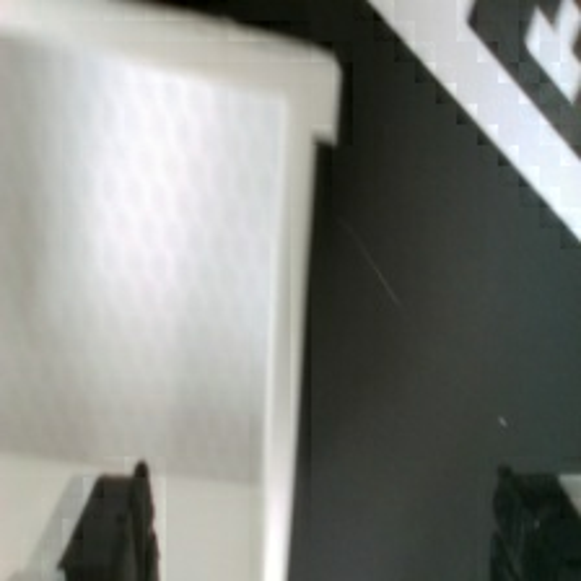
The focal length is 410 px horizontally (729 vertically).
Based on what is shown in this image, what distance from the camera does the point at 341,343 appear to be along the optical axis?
0.452ft

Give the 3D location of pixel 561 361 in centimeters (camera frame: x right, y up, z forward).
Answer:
(9.4, -1.5, 14.5)

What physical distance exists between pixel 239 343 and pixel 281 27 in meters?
0.060

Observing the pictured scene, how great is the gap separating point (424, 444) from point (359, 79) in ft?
0.249

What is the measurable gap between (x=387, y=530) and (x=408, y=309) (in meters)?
0.050

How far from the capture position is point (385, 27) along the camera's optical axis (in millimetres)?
121

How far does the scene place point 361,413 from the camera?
14.3 centimetres

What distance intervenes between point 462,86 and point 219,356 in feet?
0.306

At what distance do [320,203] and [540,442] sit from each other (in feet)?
0.316

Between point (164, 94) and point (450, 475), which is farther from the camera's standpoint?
point (450, 475)

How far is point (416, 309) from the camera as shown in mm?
137

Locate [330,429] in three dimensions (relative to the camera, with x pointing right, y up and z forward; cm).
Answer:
(1.3, -2.8, 14.3)

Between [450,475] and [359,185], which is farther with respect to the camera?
[450,475]

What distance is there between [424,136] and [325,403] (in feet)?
0.193

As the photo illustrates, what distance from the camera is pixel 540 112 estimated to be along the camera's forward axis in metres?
0.132

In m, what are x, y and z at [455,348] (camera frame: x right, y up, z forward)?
(0.055, -0.012, 0.141)

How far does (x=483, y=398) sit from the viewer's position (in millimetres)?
145

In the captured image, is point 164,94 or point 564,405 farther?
point 564,405

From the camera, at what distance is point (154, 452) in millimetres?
148

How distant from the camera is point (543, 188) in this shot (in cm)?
13.5

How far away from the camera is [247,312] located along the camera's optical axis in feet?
0.459
